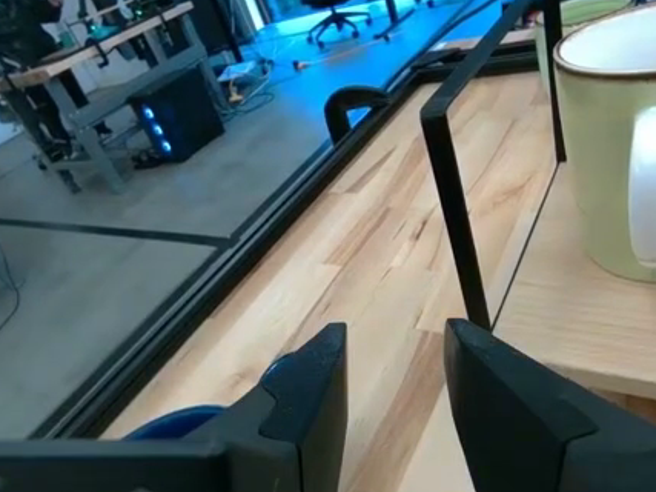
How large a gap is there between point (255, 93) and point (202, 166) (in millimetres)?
1340

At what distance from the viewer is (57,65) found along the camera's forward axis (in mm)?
2957

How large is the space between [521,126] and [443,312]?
0.963 feet

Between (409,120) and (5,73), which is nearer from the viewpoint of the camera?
(409,120)

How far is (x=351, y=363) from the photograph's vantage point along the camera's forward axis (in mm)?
344

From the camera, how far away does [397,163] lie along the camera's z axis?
0.57 metres

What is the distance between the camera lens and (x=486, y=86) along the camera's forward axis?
0.67 metres

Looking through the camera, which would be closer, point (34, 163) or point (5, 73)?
point (5, 73)

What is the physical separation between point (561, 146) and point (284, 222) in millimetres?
277

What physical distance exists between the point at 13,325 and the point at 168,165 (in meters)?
1.54

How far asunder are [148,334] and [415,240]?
242 millimetres

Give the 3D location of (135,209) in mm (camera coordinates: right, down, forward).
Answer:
(-1166, -219, 3076)

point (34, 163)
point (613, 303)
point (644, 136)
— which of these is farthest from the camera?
point (34, 163)

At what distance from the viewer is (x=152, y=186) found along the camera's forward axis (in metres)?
3.31

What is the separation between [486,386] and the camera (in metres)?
0.08

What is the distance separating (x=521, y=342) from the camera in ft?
0.83

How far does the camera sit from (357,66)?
4065 millimetres

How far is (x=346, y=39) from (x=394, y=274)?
4.88 metres

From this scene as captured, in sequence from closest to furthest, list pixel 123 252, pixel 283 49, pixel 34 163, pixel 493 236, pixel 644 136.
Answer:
pixel 644 136 < pixel 493 236 < pixel 123 252 < pixel 34 163 < pixel 283 49

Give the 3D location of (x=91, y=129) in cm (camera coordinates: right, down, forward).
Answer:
(-150.5, -73.9, 323.3)

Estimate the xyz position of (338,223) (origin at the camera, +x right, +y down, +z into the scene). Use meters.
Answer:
(0.011, -0.022, 0.503)

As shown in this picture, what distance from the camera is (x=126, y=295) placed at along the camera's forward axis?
7.479ft

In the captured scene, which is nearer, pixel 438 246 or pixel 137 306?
pixel 438 246
